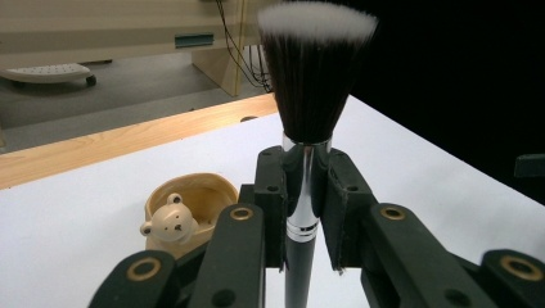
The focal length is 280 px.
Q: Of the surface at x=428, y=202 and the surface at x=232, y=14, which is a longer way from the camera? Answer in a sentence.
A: The surface at x=232, y=14 is further away.
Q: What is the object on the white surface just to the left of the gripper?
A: A small tan bowl with a bear figure on it.
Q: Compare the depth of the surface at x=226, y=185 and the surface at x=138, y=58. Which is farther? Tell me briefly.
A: Probably the surface at x=138, y=58.
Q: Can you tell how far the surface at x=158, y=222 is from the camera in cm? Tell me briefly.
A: About 19.1 centimeters from the camera.
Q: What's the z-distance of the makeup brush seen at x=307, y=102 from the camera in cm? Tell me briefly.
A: 7.3 centimeters.
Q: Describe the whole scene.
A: A black gripper with brass-coloured rings at its joints holds a brush with dark, white-tipped bristles and a silver collar. Below is a white tabletop with a wooden edge, and a tan bowl with a bear figure sits on it. Behind the table are a grey floor, some cables and pale furniture, while the upper right is very dark.
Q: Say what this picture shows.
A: A black robot gripper holds a makeup brush upright over a white table, with a small bear-decorated bowl nearby.
